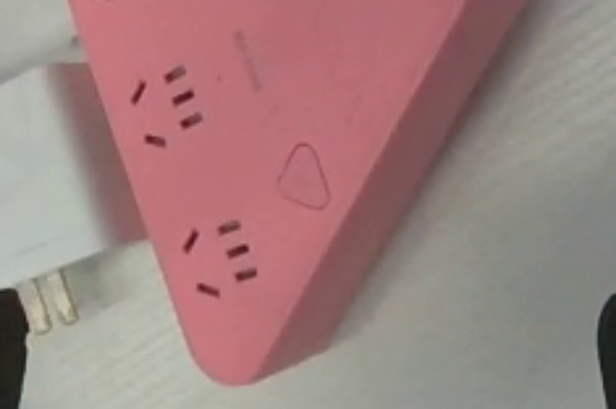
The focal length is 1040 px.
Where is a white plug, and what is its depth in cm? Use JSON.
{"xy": [27, 166], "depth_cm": 29.0}
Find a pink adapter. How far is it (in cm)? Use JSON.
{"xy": [289, 40], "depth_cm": 24.1}
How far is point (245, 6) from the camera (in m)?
0.247
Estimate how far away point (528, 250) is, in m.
0.266
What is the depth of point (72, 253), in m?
0.285
